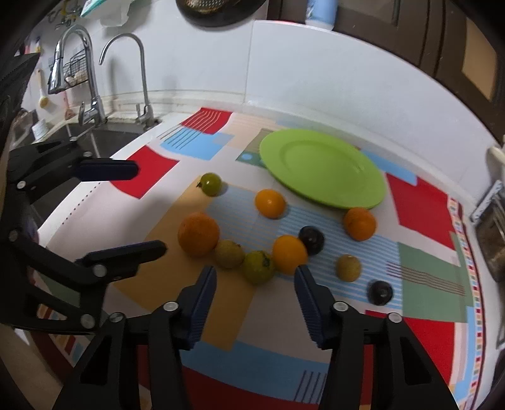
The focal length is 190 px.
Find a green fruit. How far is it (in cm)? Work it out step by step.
Pixel: (259, 266)
Edges: (252, 251), (263, 284)
Apparent size = sqrt((263 - 252)^2 + (284 - 251)^2) = 35 px
Actual size ≈ 3.0 cm
Distance from the camera = focal length * actual size / apparent size = 190 * 3.0 / 35 = 16.3 cm
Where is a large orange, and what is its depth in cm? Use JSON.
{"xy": [198, 233], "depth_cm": 16.0}
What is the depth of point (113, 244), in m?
0.17
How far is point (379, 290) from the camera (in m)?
0.15
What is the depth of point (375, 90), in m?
0.27
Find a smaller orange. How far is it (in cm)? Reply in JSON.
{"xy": [289, 254], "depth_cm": 16.5}
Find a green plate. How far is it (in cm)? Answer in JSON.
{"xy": [321, 166], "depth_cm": 30.2}
